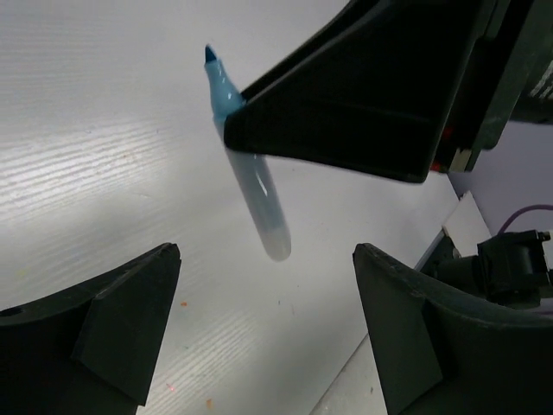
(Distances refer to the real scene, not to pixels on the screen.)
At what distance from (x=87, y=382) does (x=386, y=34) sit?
0.438 feet

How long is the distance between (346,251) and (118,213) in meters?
0.245

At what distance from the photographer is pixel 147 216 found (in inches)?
9.69

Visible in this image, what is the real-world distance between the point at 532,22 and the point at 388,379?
0.395 feet

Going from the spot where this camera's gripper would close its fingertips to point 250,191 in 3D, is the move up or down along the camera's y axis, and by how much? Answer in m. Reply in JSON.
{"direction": "up", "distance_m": 0.025}

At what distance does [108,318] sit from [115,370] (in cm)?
1.6

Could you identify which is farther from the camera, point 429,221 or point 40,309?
point 429,221

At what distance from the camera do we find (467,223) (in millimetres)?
640

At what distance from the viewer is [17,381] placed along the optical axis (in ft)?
0.204

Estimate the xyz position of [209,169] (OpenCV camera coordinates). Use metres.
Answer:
(-0.060, -0.037, 0.294)

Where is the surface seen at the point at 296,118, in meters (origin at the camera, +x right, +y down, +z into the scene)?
(0.007, -0.036, 0.128)

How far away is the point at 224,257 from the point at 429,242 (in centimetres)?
37.4

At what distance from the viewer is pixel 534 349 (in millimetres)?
48

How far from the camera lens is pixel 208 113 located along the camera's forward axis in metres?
0.310

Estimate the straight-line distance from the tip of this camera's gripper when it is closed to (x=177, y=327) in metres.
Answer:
0.128

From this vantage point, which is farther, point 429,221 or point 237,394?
point 429,221

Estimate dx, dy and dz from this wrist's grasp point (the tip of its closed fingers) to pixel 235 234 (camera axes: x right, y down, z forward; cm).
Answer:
(-3.2, 0.3, 14.2)

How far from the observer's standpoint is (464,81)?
12.1 centimetres

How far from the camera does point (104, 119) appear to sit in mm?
245

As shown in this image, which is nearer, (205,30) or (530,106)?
(530,106)

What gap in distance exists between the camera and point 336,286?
14.06 inches

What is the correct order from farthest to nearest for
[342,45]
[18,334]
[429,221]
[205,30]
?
[429,221], [205,30], [342,45], [18,334]

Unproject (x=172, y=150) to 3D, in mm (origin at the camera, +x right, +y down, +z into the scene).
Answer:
(-87, -51, 275)

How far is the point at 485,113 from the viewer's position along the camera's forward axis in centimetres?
11.8

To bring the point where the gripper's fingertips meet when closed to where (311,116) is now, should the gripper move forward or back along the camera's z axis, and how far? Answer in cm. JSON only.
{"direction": "back", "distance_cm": 2.3}

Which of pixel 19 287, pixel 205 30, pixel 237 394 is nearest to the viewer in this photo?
pixel 19 287

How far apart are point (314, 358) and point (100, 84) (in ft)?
0.951
